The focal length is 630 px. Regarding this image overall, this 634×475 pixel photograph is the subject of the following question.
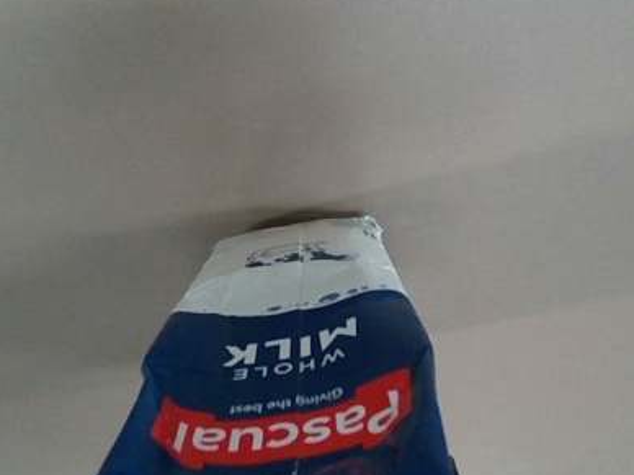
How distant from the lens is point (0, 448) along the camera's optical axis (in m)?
0.35

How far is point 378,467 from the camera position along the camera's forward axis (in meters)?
0.10

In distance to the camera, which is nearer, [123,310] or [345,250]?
[345,250]

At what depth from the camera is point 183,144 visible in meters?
0.28

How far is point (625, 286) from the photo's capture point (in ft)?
1.05

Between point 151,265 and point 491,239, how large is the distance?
0.16 metres

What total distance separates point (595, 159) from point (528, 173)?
0.105 feet

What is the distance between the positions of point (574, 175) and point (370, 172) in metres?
0.10

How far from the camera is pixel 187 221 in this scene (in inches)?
11.64

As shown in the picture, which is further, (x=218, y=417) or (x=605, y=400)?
(x=605, y=400)

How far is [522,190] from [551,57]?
6.1 cm

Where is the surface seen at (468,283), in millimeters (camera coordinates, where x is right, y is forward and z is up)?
(76, 315, -23)

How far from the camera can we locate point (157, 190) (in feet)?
0.95

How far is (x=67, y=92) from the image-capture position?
0.27 metres

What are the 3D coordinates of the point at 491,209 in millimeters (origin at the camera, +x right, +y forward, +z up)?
(83, 298, 13)

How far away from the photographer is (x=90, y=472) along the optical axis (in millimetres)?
355

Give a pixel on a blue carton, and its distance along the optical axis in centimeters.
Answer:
(288, 413), 11.6 centimeters

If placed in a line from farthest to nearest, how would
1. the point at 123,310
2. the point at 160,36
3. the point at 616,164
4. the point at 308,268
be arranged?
the point at 123,310
the point at 616,164
the point at 160,36
the point at 308,268
